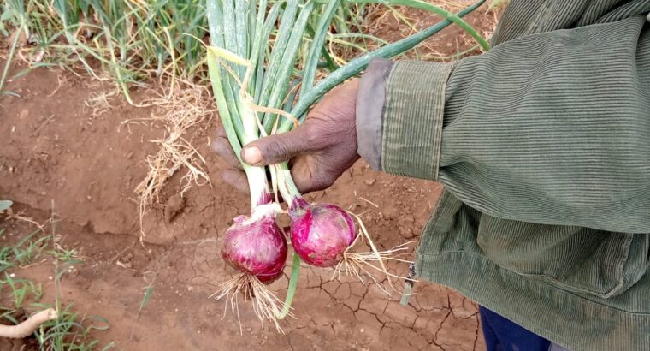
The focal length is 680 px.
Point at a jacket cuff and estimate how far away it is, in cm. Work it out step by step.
Position in the image: (414, 118)
Endpoints: (408, 175), (420, 62)
Size in the image = √((420 - 408)² + (175 - 62)²) = 114 px
Physical size ≈ 11.0 cm
Depth = focal length · physical size / size in the image = 680 · 11.0 / 114 = 65.6 cm
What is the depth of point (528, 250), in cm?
67.9
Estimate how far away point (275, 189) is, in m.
0.842
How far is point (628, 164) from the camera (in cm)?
55.4
